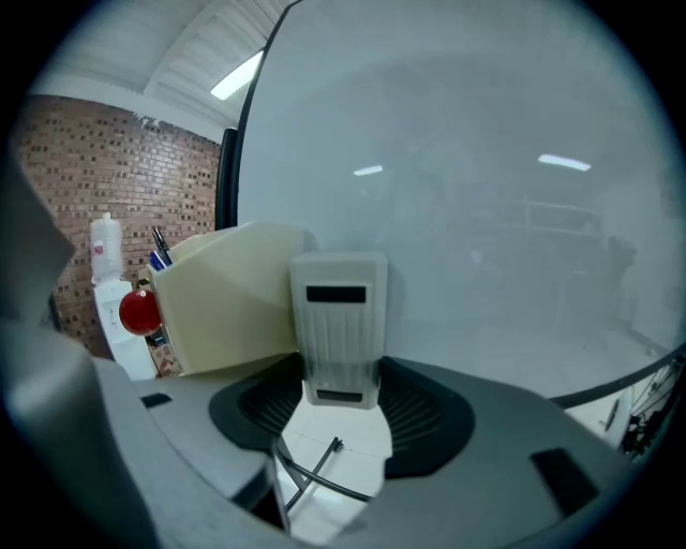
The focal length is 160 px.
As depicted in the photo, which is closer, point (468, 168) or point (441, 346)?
point (468, 168)

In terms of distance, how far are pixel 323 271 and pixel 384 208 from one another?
6.4cm

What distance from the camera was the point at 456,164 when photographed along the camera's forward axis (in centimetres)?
8.3

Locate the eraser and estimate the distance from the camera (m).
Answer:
(339,321), 0.083 m

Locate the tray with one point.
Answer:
[232, 296]

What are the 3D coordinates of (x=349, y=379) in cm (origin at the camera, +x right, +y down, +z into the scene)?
(0.5, 6.5, 8.6)

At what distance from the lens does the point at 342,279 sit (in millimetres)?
80

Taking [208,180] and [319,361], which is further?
[208,180]

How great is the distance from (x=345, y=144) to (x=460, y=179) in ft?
0.293

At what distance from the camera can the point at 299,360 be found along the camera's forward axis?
9.0 centimetres

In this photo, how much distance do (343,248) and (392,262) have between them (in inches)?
1.53

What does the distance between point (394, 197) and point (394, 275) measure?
5.4 cm

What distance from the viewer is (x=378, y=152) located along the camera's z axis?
10.0cm

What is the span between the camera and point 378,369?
0.085 metres

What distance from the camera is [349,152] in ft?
0.358

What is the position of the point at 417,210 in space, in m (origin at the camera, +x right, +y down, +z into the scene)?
(0.051, -0.039, 0.098)

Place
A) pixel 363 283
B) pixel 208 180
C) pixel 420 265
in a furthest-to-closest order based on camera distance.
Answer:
pixel 208 180
pixel 420 265
pixel 363 283

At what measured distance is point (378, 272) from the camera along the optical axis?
0.258 ft

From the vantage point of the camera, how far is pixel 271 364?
8.0 cm

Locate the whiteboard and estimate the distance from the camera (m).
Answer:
[483, 193], 0.078 m
